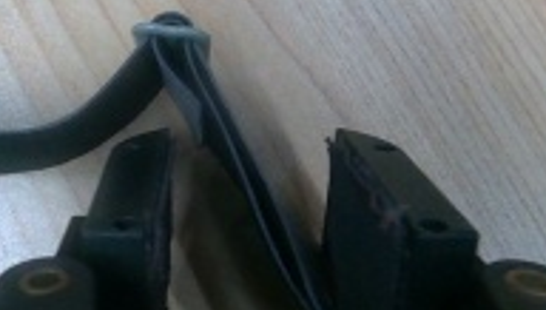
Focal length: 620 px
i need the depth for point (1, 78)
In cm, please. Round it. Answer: 12 cm
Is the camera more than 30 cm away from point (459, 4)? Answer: No
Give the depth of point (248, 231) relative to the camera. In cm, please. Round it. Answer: 12 cm
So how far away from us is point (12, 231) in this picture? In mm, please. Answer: 113 mm
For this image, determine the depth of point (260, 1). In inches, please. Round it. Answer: 5 in
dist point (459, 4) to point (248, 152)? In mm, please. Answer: 53 mm
